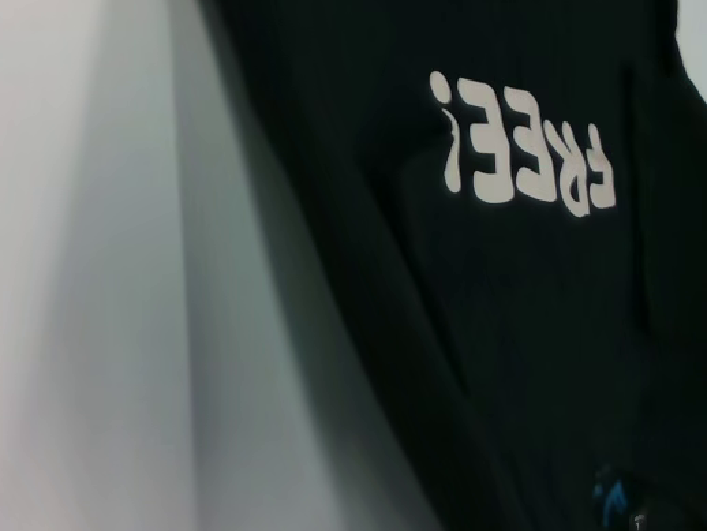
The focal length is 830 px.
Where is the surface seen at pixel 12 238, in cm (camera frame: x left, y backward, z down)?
(7.4, -18.0, -0.6)

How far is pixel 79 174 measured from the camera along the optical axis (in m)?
0.196

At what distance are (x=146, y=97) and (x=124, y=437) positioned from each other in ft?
0.285

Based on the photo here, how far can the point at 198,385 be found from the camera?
0.695 feet

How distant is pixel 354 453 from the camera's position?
0.253 m

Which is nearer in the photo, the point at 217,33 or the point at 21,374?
the point at 21,374

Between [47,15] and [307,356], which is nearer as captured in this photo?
[47,15]

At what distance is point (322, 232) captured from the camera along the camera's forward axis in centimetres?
25.2

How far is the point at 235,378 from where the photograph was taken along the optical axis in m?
0.222

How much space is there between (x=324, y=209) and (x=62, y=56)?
0.282 ft

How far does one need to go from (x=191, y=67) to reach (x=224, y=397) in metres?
0.091

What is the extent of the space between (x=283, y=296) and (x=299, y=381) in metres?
0.025

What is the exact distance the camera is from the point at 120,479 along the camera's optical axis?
190 mm

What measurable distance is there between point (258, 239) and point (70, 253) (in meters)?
0.061

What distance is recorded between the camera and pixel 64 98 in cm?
19.7

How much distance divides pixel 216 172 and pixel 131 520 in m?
0.094

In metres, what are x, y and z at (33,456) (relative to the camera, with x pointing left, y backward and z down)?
(0.067, -0.175, 0.040)

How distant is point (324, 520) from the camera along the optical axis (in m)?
0.238

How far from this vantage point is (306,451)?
9.35 inches

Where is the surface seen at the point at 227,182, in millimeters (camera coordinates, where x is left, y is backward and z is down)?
(35, -232, -23)

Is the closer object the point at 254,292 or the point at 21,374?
the point at 21,374
